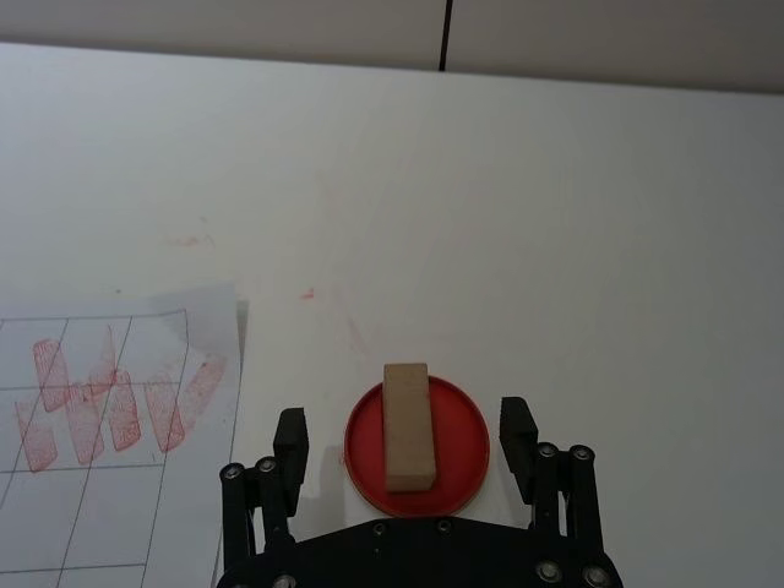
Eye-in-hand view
Operator: the stamp, width
A rough figure will do.
Robot: 2 centimetres.
Operator: I need the length of the stamp. A rough figure will do.
Robot: 6 centimetres.
Operator: What depth does the camera see the stamp at? A rough figure will do.
Robot: 21 centimetres.
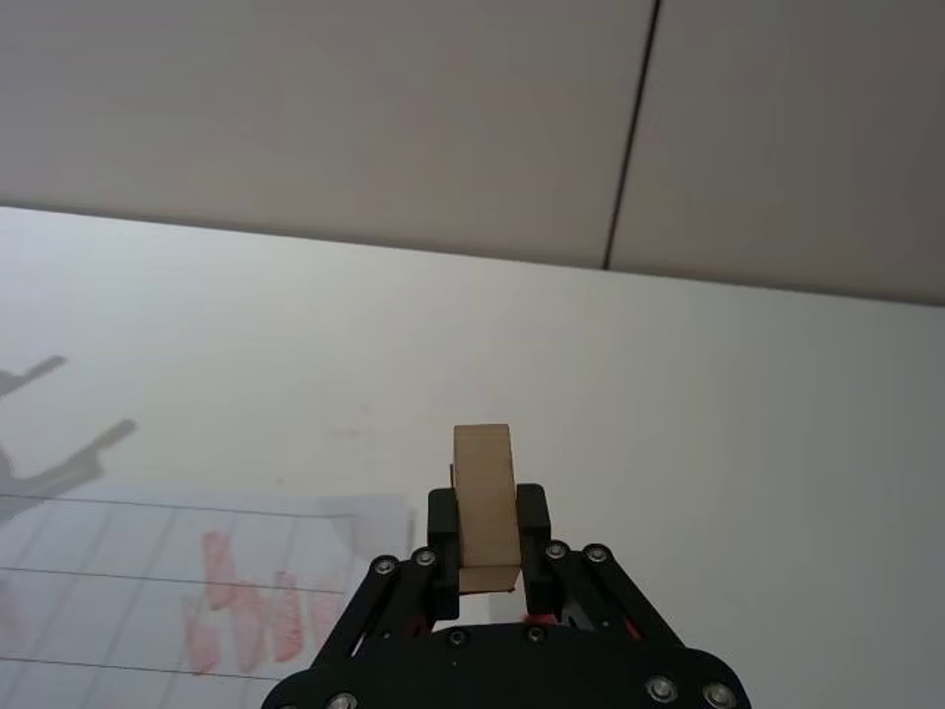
Operator: What depth does the camera see the stamp at? A rough figure will do.
Robot: 16 centimetres.
